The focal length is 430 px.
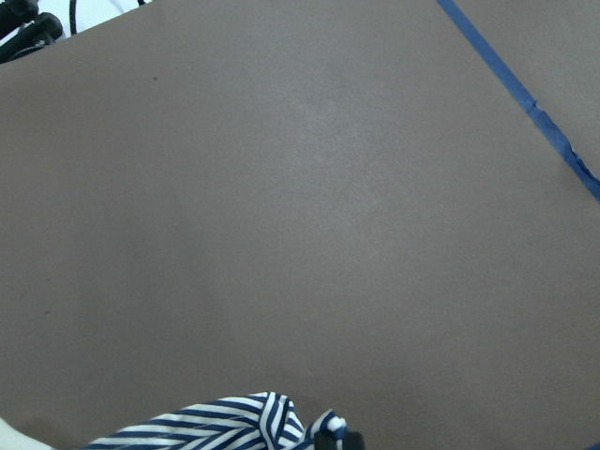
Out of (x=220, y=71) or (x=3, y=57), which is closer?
(x=220, y=71)

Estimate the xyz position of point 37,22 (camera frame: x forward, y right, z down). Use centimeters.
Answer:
(46.2, -28.2, -21.6)

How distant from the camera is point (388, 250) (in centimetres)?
25.1

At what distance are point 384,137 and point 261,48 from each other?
0.118 metres

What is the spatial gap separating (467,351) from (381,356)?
0.045 meters

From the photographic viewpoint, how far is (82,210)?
286 millimetres

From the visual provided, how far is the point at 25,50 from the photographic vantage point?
443mm

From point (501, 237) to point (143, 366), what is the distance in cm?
21.4

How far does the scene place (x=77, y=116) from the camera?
12.46 inches

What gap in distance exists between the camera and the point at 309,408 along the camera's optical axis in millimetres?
225

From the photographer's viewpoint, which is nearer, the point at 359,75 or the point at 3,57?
the point at 359,75

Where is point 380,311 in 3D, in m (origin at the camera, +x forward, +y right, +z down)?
(0.239, 0.043, 0.049)

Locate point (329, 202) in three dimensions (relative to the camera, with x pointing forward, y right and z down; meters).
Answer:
(0.267, 0.017, -0.013)

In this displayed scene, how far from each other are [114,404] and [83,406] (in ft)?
0.059

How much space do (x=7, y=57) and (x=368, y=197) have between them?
1.381 ft

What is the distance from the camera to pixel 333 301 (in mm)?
244

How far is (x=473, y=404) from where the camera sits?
0.216m

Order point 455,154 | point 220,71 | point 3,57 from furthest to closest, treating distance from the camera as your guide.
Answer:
point 3,57 > point 220,71 > point 455,154

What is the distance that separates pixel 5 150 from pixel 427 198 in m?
0.297

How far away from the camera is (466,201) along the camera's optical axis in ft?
0.841

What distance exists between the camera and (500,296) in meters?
0.234

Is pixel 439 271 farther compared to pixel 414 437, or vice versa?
pixel 439 271

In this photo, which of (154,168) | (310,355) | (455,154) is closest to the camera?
(310,355)
